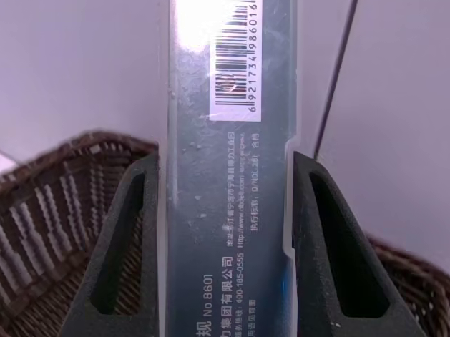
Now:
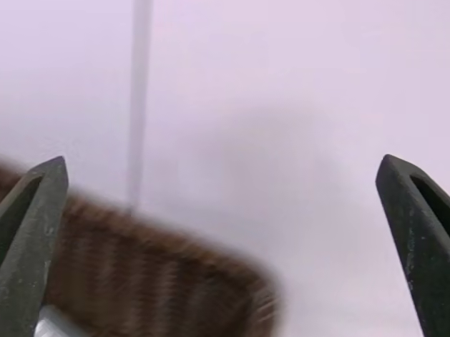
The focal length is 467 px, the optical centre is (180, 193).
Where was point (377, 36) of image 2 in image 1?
out of view
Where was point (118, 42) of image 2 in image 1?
[317, 37]
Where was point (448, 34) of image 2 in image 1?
out of view
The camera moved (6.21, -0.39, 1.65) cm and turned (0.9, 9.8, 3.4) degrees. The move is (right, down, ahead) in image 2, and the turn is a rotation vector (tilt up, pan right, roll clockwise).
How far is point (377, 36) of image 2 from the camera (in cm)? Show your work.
In image 1: out of view, so can't triangulate
Depth ≈ 20.3 cm
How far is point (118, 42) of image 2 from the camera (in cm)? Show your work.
In image 1: (317, 37)
Lens distortion: small
Corrected for the turn = (317, 37) rotated by (-0.9, -9.8, -3.4) degrees = (224, 45)
Shift in x = 224 − 118 = 106 px
Pixels from centre = 224 − 180 = 44 px
Depth = (focal length × move right − pixels from centre × move ahead) ÷ shift = (467 × 6.21 − 44 × 1.65) ÷ 106 = (2900.07 − 72.6) ÷ 106 = 2827.47 ÷ 106 = 26.7 cm
